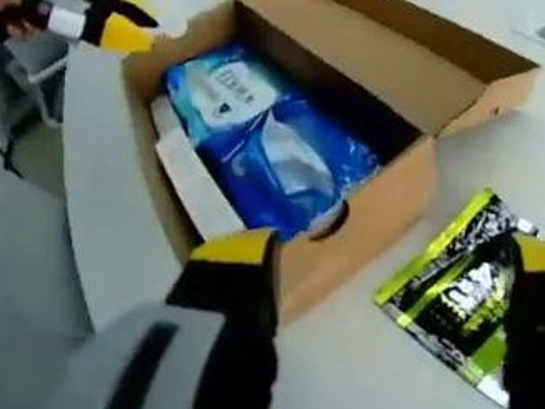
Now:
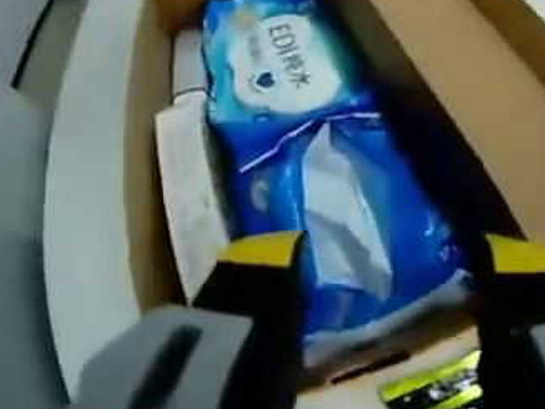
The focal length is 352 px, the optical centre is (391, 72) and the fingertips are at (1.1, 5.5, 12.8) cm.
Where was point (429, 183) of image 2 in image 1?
[349, 126]
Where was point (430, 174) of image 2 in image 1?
[349, 120]
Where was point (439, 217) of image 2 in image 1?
[358, 141]
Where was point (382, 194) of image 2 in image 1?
[318, 138]
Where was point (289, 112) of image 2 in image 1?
[245, 119]
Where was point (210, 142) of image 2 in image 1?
[198, 153]
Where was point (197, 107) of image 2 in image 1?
[182, 135]
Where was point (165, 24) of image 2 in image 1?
[139, 97]
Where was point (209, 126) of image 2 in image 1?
[192, 146]
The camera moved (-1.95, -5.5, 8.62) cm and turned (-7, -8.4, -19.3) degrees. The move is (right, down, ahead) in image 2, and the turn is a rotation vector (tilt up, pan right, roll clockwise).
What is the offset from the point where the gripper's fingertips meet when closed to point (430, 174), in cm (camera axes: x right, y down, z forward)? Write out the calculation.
Same point in image 1: (349, 120)
Lens distortion: small
Corrected for the turn = (349, 120) rotated by (7, 8.4, 19.3) degrees = (394, 69)
Parallax in y = 69 - 174 = -105 px
Pixels from centre = 69 - 72 = -3 px
Depth = (focal length * move down - pixels from centre * move ahead) / parallax = (352 * (-5.5) - (-3) * 8.62) / (-105) = (-1936 - (-25.86)) / (-105) = -1910.14 / (-105) = 18.2 cm
Right of the camera ~ 2.1 cm
Down from the camera ~ 5.4 cm
From the fingertips = (right, down, depth) - fingertips = (2.1, 5.4, 18.2) - (1.1, 5.5, 12.8) = (1.0, -0.1, 5.4) cm
Would the fingertips close on that exact spot? no
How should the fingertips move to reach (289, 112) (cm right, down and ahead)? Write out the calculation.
Same point in image 1: (245, 119)
Lens distortion: small
Corrected for the turn = (245, 119) rotated by (7, 8.4, 19.3) degrees = (302, 35)
Parallax in y = 35 - 112 = -77 px
Pixels from centre = 35 - 72 = -37 px
Depth = (focal length * move down - pixels from centre * move ahead) / parallax = (352 * (-5.5) - (-37) * 8.62) / (-77) = (-1936 - (-318.94)) / (-77) = -1617.06 / (-77) = 21.0 cm
Right of the camera ~ -6.3 cm
Down from the camera ~ 2.5 cm
From the fingertips = (right, down, depth) - fingertips = (-6.3, 2.5, 21.0) - (1.1, 5.5, 12.8) = (-7.4, -3.0, 8.2) cm
Would the fingertips close on that exact spot? no
